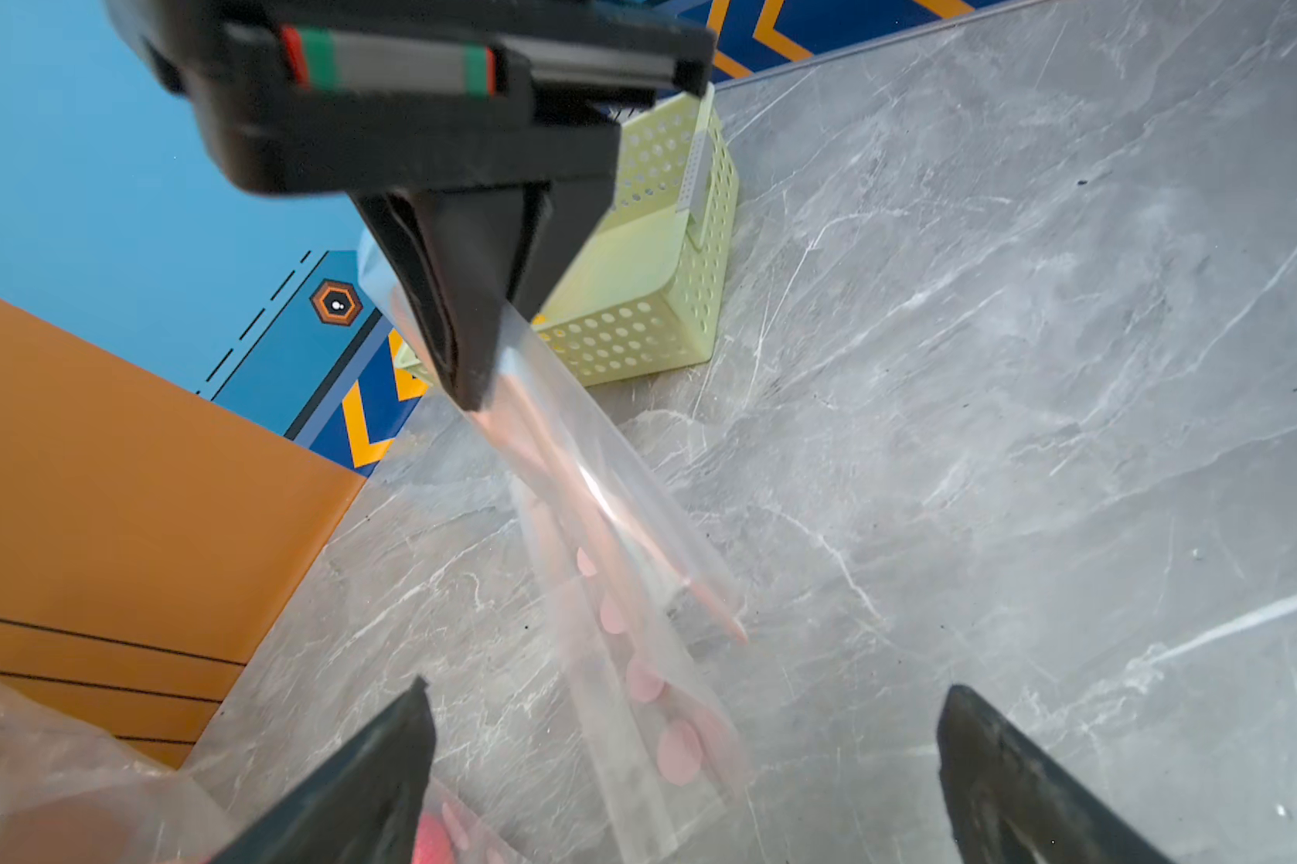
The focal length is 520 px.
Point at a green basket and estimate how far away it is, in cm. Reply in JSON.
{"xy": [625, 321], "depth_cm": 34.8}
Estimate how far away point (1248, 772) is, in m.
0.170
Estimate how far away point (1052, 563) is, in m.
0.223
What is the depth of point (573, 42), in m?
0.094
